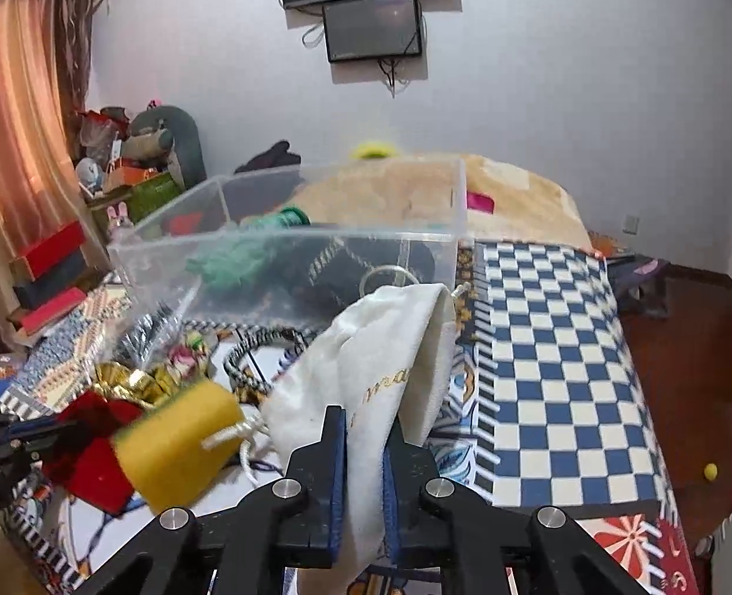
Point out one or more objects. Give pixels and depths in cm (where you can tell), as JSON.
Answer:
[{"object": "black-and-white cord", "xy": [262, 353]}, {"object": "white drawstring pouch", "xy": [385, 353], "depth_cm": 11.3}]

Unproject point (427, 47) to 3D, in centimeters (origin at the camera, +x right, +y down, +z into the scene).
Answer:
(26.5, -106.5, 125.1)

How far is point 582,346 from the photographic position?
0.20 meters

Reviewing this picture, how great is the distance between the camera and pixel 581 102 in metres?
1.21

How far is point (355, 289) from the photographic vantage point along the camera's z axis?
201 millimetres

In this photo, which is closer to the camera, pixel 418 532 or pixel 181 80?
pixel 418 532

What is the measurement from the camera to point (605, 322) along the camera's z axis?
21.1 centimetres

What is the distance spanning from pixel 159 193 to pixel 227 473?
5.614 ft

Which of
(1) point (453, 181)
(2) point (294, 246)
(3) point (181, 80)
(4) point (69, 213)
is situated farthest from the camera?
(3) point (181, 80)

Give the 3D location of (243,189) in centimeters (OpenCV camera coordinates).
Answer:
(-12.6, -11.4, 35.1)

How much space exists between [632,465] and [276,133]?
5.875 feet

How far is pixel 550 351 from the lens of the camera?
0.20 m

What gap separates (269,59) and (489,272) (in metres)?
1.65

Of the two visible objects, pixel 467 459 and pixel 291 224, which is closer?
pixel 467 459

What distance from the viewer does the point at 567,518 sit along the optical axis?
2.19 inches

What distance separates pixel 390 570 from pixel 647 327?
159.1 cm

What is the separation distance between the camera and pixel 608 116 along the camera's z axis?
120.0 centimetres

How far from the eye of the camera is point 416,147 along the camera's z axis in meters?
1.51
